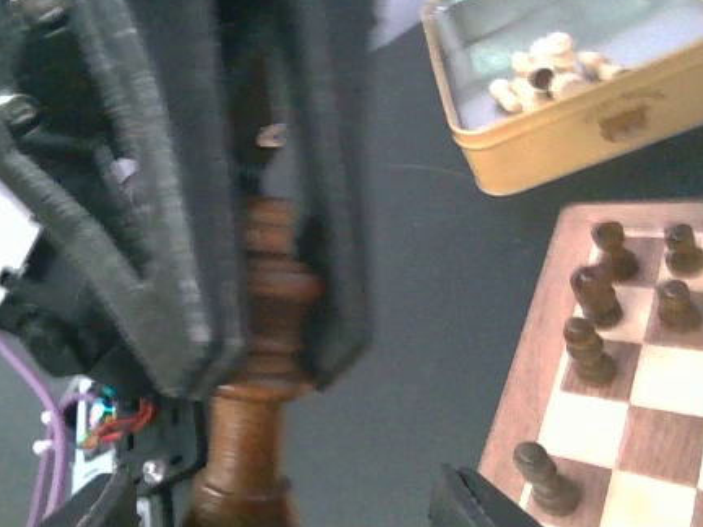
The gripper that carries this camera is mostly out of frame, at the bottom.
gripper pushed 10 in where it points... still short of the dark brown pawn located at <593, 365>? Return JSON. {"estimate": false}
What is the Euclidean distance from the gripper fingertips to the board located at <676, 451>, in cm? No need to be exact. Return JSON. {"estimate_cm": 23}
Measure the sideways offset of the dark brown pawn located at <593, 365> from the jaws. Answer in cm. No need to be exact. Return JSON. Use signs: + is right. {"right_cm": 14}
